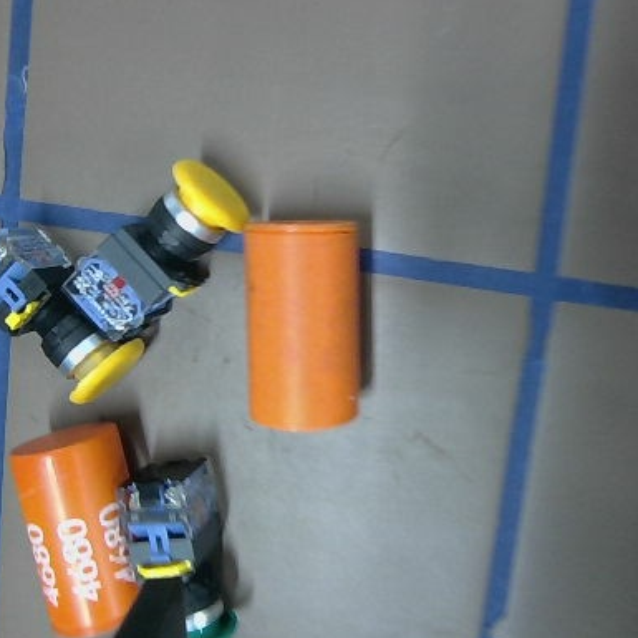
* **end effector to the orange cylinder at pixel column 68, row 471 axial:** 15.9 centimeters.
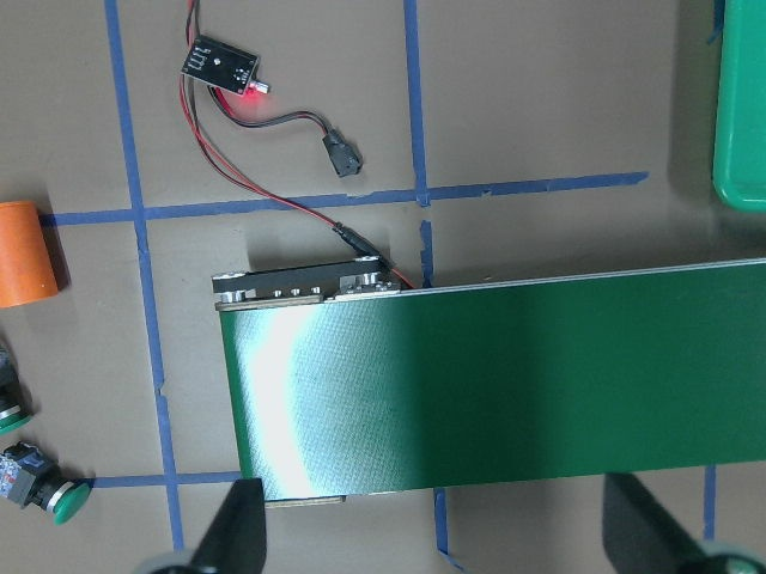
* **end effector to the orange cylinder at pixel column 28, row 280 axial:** 28.3 centimeters.
